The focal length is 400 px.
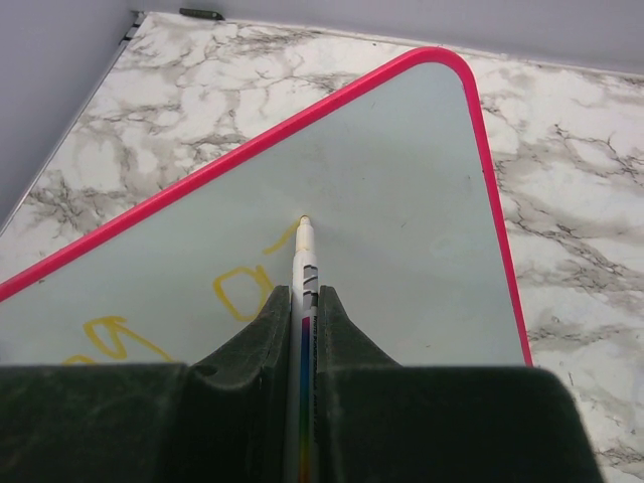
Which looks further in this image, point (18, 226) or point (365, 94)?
point (18, 226)

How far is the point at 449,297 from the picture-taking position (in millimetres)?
239

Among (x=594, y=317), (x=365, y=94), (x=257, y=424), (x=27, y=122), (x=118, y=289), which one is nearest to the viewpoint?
(x=257, y=424)

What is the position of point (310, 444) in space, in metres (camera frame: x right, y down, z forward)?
(-0.003, 0.047, 0.092)

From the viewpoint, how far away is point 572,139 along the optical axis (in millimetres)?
422

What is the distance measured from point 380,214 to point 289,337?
9.4 cm

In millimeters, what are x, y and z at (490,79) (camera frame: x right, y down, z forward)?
(198, -196, 469)

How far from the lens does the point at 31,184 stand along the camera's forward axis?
23.50 inches

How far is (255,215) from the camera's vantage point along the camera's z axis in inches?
7.06

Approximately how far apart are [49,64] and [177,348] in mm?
609

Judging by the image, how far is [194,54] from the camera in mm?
592

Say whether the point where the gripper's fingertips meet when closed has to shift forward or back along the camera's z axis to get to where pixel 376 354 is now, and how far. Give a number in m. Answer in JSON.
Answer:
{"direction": "back", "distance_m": 0.063}

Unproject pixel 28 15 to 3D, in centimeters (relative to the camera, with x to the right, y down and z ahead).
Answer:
(-41.7, -32.1, 55.1)

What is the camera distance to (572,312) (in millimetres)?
363

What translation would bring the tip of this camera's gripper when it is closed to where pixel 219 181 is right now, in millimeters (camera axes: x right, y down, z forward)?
(-38, -46, 18)

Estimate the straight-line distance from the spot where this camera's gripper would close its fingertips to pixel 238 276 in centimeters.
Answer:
5.7

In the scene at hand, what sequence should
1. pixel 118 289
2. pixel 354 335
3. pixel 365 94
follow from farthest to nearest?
pixel 118 289 → pixel 365 94 → pixel 354 335

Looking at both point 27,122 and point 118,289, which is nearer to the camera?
point 118,289

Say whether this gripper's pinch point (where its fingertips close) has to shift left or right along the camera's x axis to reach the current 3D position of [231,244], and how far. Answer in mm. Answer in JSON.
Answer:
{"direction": "left", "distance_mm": 37}

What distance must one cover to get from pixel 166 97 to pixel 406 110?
50.9 cm

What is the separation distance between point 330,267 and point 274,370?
0.122 m

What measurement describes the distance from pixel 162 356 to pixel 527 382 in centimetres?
20.6

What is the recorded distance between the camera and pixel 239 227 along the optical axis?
181mm

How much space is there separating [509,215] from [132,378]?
1.408 feet

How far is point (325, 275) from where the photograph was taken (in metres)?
0.203

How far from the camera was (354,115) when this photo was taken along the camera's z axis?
6.49 inches

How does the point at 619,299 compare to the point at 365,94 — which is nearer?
the point at 365,94
